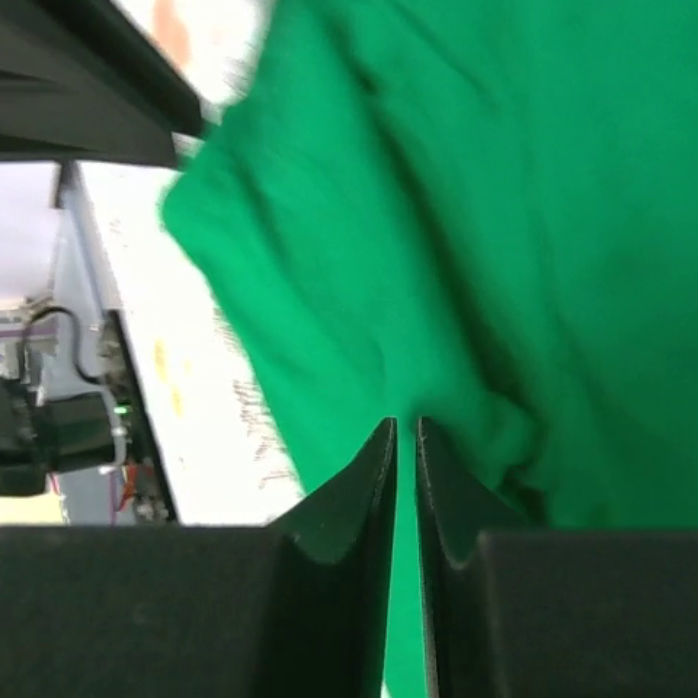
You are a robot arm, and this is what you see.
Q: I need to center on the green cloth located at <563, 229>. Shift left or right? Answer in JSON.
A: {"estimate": "right"}
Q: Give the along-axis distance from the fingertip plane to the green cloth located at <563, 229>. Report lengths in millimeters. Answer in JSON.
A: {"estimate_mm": 29}
